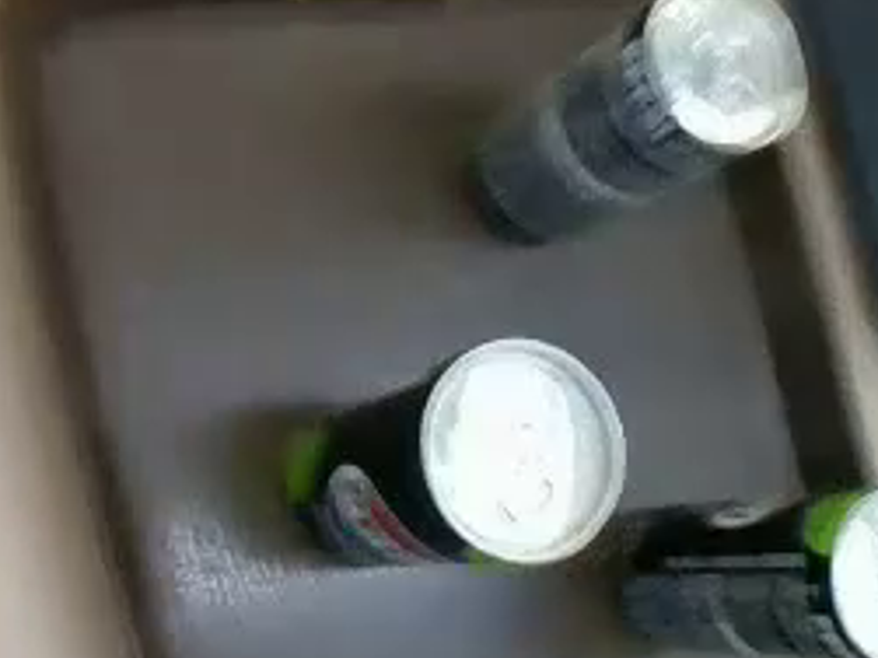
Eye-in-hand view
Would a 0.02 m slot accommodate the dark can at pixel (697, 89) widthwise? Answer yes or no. No
